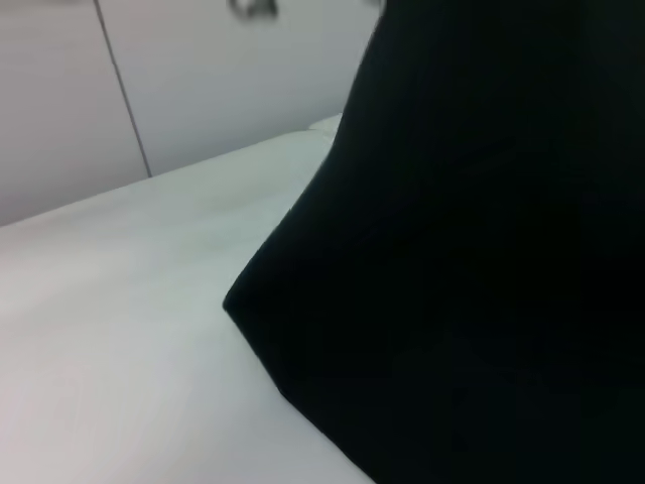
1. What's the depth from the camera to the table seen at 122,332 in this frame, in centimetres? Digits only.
39.6
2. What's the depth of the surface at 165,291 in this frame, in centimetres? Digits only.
44.0
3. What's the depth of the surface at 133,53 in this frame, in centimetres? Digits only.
74.1
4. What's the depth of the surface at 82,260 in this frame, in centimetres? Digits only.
52.7
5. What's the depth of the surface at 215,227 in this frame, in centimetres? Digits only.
54.2
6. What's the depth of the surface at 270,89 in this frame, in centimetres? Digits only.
84.6
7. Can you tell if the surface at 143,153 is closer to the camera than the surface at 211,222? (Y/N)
N
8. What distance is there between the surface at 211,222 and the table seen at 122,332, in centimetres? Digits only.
17.9
